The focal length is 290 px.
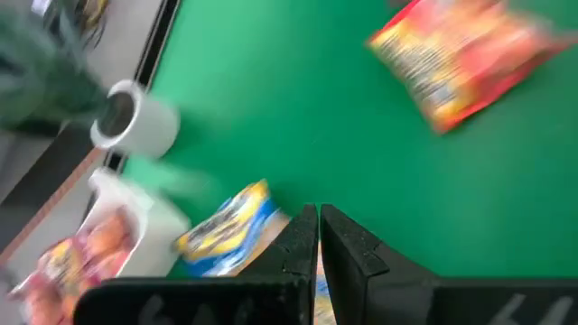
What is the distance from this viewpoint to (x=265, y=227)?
0.307m

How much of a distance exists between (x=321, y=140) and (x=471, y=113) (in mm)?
159

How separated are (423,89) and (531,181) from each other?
0.416 ft

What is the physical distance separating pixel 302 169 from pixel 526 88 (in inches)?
9.45

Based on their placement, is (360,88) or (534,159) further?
(360,88)

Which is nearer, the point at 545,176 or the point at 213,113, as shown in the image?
the point at 545,176

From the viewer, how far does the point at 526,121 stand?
273mm

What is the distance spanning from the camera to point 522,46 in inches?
10.12

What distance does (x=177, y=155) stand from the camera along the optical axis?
441 millimetres

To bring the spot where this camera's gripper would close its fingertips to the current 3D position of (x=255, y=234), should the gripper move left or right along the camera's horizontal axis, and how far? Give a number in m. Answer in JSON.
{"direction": "left", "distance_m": 0.048}

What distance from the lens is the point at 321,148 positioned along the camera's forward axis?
35.0cm

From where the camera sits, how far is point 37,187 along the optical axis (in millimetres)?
2016

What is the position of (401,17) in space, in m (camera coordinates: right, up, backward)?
(0.117, 0.157, -0.309)

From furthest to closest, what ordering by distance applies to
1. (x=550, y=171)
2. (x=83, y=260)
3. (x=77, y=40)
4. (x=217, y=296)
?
1. (x=83, y=260)
2. (x=77, y=40)
3. (x=550, y=171)
4. (x=217, y=296)

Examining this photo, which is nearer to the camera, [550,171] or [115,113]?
[550,171]

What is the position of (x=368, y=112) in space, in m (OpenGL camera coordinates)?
(0.088, 0.061, -0.339)

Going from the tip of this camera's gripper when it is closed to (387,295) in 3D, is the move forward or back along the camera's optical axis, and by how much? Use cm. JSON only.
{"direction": "back", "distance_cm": 6.1}

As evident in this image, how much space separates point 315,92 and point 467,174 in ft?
0.643

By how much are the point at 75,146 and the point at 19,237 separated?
71.2 cm

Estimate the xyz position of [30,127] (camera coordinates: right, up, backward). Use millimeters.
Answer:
(-2013, 289, -2231)

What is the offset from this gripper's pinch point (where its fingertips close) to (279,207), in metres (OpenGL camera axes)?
(-0.025, -0.031, -0.243)

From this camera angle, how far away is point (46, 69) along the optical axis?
30.7 cm

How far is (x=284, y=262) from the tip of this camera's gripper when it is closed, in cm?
4.7

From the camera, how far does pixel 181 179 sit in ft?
1.396

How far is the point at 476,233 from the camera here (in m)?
0.267

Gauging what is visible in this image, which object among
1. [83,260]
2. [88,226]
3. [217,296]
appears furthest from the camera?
[88,226]

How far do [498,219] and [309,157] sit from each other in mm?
199
